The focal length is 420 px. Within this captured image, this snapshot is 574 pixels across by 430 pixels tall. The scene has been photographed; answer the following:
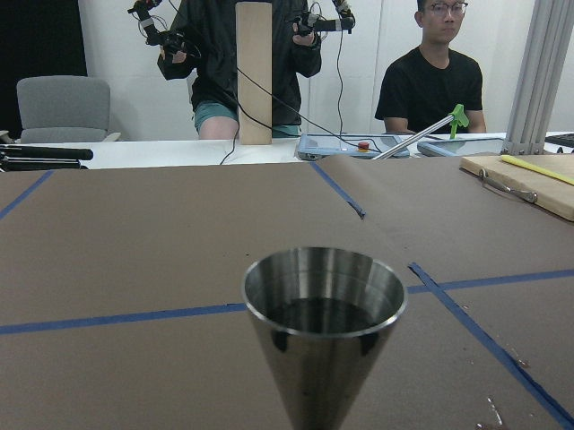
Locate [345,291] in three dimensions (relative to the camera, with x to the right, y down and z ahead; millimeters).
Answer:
(20, 25, 141)

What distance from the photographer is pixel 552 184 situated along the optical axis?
546 mm

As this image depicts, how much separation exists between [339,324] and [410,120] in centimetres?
179.0

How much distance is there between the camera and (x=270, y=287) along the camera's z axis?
0.136 meters

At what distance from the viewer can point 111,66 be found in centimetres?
223.7

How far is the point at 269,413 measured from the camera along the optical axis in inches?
8.81

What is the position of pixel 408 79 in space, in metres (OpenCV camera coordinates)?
(0.505, -0.578, 1.742)

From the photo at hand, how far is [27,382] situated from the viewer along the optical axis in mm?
240

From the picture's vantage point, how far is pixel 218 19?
1.520 meters

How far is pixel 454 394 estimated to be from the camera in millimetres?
238

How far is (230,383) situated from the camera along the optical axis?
0.242 meters

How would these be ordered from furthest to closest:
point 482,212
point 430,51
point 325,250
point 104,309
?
point 430,51 > point 482,212 > point 104,309 > point 325,250

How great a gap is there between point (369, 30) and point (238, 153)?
5.732ft

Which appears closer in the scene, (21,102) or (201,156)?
(201,156)

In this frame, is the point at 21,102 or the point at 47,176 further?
the point at 21,102

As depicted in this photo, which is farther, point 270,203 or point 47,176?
point 47,176

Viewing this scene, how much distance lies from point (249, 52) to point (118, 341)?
3.498 ft

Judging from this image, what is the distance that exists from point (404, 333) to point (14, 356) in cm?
25.3

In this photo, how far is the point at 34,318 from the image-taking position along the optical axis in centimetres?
29.6

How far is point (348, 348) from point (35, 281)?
32.4cm

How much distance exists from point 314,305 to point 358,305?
15 millimetres

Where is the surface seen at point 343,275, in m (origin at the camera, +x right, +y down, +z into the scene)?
(0.019, 0.020, 0.141)

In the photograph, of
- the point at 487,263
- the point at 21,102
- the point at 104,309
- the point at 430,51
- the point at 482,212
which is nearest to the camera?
the point at 104,309
